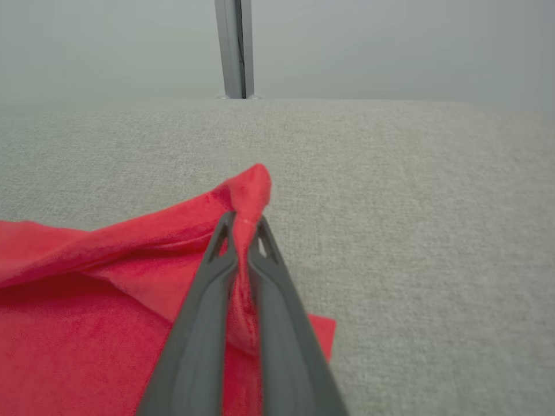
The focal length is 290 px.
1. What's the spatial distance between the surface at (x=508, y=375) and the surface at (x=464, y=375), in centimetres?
That's roughly 1.8 centimetres.
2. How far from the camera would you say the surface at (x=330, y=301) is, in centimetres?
It's roughly 13.6 centimetres from the lens.
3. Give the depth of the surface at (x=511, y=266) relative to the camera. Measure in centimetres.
About 15.6 centimetres.
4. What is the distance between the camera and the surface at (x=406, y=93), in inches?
22.3 inches.
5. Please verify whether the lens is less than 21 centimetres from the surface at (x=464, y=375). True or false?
True
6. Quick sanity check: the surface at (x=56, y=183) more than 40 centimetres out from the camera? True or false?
False
